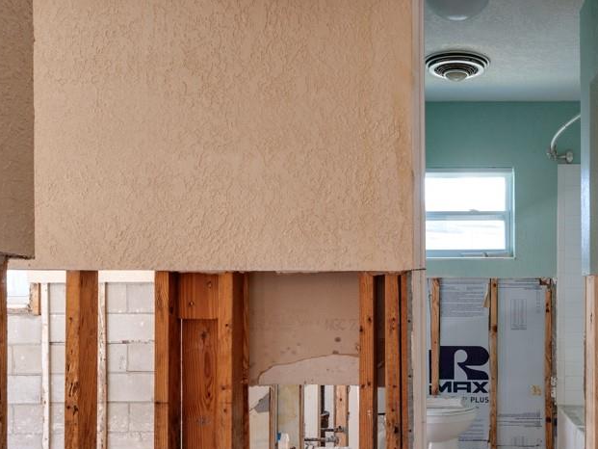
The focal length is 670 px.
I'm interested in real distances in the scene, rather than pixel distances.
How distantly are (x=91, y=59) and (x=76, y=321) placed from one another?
0.80 metres

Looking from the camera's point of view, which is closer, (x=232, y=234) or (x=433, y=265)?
(x=232, y=234)

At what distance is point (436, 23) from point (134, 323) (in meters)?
2.98

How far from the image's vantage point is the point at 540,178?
5095mm

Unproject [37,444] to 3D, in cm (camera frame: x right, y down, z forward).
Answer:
(-181, 160, 520)

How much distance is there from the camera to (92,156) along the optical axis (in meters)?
2.24

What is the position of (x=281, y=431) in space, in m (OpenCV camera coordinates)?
(-0.06, 0.91, 2.96)

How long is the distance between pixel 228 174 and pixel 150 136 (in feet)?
0.85

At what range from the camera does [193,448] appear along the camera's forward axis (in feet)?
7.19

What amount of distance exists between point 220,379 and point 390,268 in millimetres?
628

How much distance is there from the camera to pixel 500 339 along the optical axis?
15.4ft

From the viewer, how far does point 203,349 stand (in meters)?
2.22

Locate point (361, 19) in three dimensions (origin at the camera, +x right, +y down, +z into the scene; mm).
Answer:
(206, -606, 2099)

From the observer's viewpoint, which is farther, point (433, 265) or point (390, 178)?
point (433, 265)

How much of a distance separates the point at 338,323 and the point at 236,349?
324mm

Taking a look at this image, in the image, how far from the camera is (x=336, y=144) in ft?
6.82

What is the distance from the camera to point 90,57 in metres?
2.28

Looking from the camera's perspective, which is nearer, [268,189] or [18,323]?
[268,189]

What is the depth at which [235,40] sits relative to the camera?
2.18 meters

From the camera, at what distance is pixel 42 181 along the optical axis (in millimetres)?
2270

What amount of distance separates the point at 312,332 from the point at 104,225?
27.4 inches
